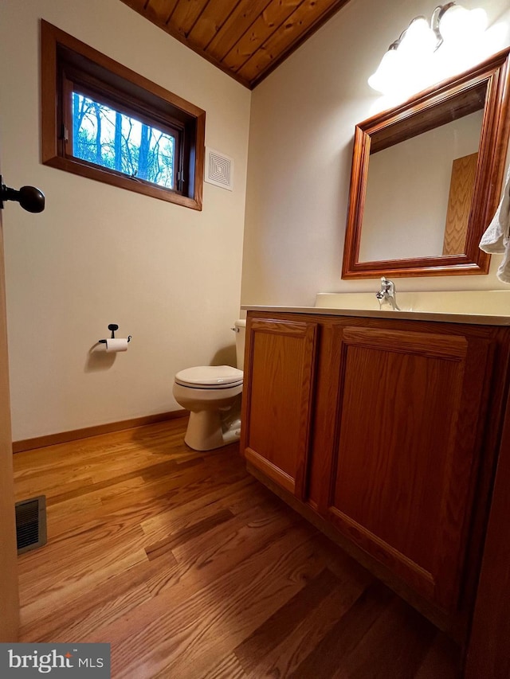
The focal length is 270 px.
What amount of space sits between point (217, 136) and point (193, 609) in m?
2.48

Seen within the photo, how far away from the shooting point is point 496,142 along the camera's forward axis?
98 centimetres

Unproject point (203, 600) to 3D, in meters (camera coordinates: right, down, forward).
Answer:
(-0.14, 0.73, 0.75)

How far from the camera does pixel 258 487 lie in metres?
1.24

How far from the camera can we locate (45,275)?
140cm

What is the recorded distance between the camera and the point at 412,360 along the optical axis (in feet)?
2.20

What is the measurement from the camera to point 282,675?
610 mm

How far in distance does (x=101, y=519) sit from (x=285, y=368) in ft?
2.95

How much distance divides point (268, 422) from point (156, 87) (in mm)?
2037

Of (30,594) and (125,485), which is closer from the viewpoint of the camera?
(30,594)

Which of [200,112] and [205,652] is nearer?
[205,652]

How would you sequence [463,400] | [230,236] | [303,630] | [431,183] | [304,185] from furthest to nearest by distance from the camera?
[230,236], [304,185], [431,183], [303,630], [463,400]

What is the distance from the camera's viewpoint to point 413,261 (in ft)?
3.88

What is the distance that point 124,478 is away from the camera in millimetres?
1256

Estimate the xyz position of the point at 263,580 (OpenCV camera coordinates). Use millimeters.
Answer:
(25, 735, 817)

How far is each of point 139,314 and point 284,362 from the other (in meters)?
1.14

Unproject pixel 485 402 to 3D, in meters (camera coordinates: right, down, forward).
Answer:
(0.48, 0.13, 0.56)

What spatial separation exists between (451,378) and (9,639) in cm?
113

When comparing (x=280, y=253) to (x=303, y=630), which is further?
(x=280, y=253)

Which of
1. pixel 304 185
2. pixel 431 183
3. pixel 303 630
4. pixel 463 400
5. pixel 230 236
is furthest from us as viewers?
pixel 230 236

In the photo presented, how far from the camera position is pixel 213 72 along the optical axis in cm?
184

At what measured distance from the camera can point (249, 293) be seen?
6.91 feet

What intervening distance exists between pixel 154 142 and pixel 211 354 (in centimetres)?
150
